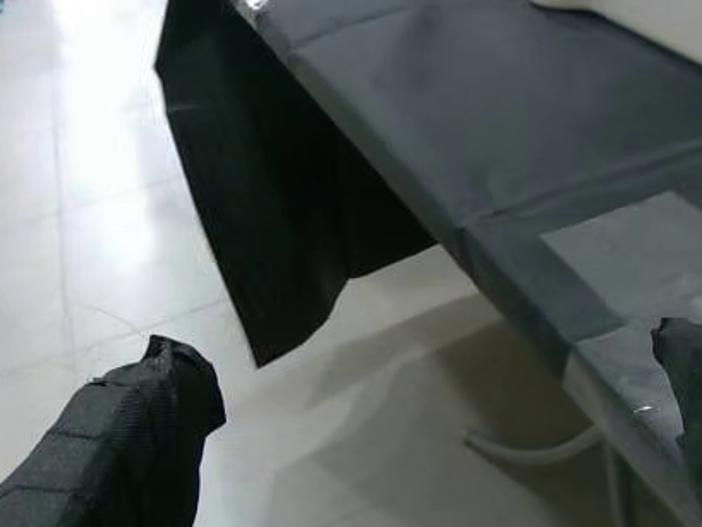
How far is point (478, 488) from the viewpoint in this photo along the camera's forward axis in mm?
924

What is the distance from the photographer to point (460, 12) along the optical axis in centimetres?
40.9

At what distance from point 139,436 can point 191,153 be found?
0.76m

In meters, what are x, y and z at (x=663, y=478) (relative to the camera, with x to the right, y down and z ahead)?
(0.081, 0.056, 0.173)

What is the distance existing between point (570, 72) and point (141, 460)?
30.8 centimetres

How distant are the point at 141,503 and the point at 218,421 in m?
0.03

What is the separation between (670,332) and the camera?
99 mm

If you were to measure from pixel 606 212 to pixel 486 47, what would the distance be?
157 mm

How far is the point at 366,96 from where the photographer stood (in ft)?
1.16

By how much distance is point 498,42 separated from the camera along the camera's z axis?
1.220 ft

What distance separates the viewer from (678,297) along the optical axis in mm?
209

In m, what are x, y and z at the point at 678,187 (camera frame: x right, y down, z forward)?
(0.120, -0.027, 0.249)

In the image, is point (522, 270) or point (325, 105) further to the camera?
point (325, 105)

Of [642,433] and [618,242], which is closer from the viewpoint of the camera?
[642,433]

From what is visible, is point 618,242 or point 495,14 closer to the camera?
point 618,242

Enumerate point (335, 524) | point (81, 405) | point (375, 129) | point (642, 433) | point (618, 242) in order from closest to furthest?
1. point (81, 405)
2. point (642, 433)
3. point (618, 242)
4. point (375, 129)
5. point (335, 524)

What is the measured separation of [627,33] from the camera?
1.205ft

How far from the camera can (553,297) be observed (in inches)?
8.64

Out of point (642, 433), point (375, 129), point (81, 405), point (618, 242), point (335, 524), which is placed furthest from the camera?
point (335, 524)

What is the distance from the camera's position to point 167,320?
1307 mm

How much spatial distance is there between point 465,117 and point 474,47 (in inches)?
2.92

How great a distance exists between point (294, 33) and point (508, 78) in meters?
0.16

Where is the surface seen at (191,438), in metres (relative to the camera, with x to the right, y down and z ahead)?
(-0.021, 0.024, 0.096)
